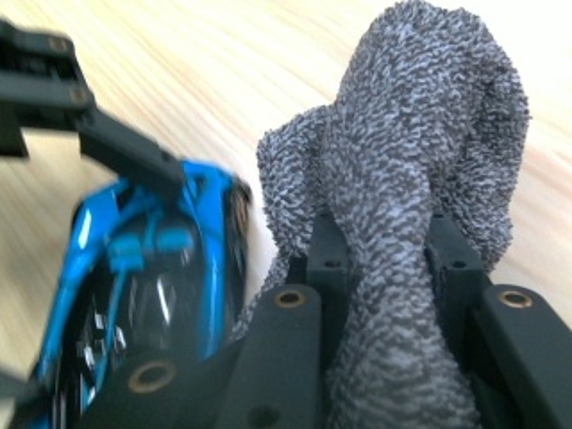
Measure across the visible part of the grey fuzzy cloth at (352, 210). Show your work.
Physical size ~ 6.5 cm
Endpoints: (262, 196), (510, 235)
Size in the image = sqrt((510 - 262)**2 + (235 - 196)**2) = 251 px
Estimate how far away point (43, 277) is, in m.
0.17
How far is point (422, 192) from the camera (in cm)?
7.4
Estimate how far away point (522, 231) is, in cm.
16.9
